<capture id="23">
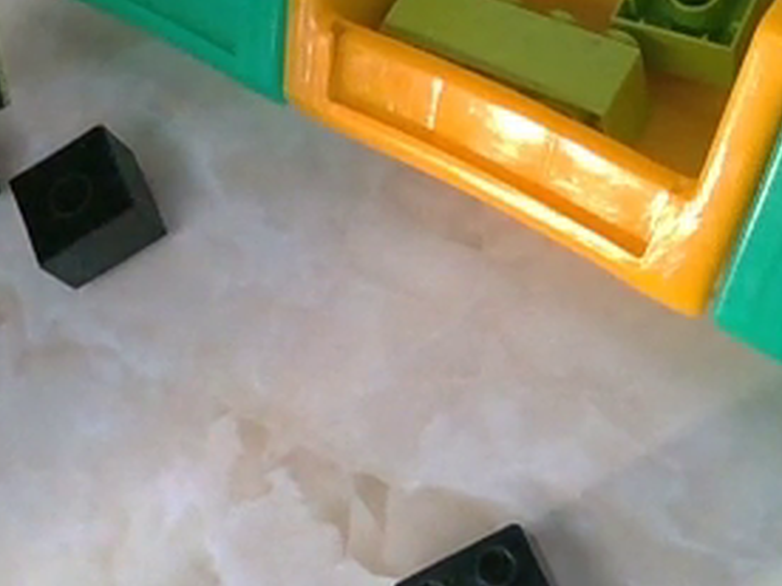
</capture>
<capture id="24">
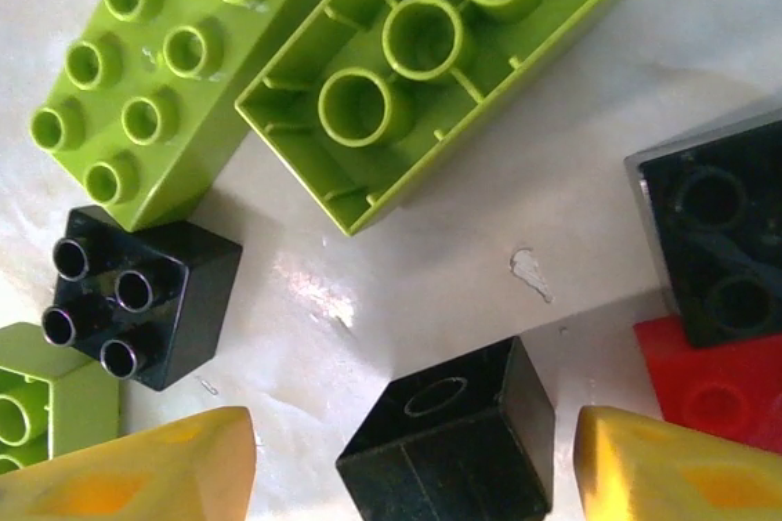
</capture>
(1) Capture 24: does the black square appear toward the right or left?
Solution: Right
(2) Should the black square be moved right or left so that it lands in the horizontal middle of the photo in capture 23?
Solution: Right
